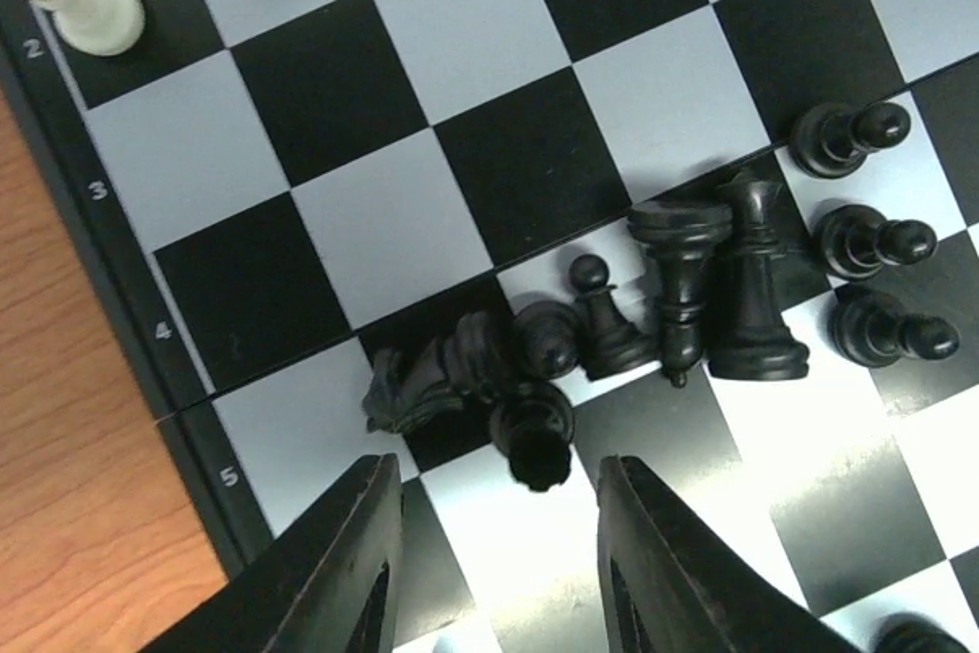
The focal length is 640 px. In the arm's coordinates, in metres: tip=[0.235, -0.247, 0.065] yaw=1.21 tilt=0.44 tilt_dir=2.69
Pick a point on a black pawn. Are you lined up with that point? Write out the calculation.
Black pawn: pixel (833, 140)
Where the gripper would land: (498, 465)
Error right in the image ~ 0.065 m
Error up in the image ~ 0.059 m
Image right, in the arm's axes = (cos(yaw), sin(yaw)) = (cos(1.21), sin(1.21)) = (0.353, 0.936)
Image up, in the arm's axes = (-sin(yaw), cos(yaw)) = (-0.936, 0.353)
Move = error right * image right + error up * image up = 0.065 * (0.353, 0.936) + 0.059 * (-0.936, 0.353) = (-0.032, 0.082) m
Target = tip + move = (0.235, -0.247) + (-0.032, 0.082) = (0.203, -0.165) m
Length of the move = sqrt((-0.032)**2 + 0.082**2) = 0.088 m
Lined up (within 0.02 m)? 0.088 >= 0.02, so no
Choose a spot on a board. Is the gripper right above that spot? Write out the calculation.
Board: pixel (364, 140)
Where the gripper would land: (498, 465)
Error right in the image ~ -0.026 m
Error up in the image ~ 0.061 m
Image right, in the arm's axes = (cos(yaw), sin(yaw)) = (cos(1.21), sin(1.21)) = (0.353, 0.936)
Image up, in the arm's axes = (-sin(yaw), cos(yaw)) = (-0.936, 0.353)
Move = error right * image right + error up * image up = -0.026 * (0.353, 0.936) + 0.061 * (-0.936, 0.353) = (-0.066, -0.003) m
Target = tip + move = (0.235, -0.247) + (-0.066, -0.003) = (0.169, -0.250) m
Length of the move = sqrt((-0.066)**2 + (-0.003)**2) = 0.066 m
Lined up (within 0.02 m)? 0.066 >= 0.02, so no
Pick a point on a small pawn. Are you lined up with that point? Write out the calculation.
Small pawn: pixel (98, 12)
Where the gripper would land: (498, 465)
Error right in the image ~ -0.075 m
Error up in the image ~ 0.084 m
Image right, in the arm's axes = (cos(yaw), sin(yaw)) = (cos(1.21), sin(1.21)) = (0.353, 0.936)
Image up, in the arm's axes = (-sin(yaw), cos(yaw)) = (-0.936, 0.353)
Move = error right * image right + error up * image up = -0.075 * (0.353, 0.936) + 0.084 * (-0.936, 0.353) = (-0.105, -0.041) m
Target = tip + move = (0.235, -0.247) + (-0.105, -0.041) = (0.130, -0.288) m
Length of the move = sqrt((-0.105)**2 + (-0.041)**2) = 0.113 m
Lined up (within 0.02 m)? 0.113 >= 0.02, so no
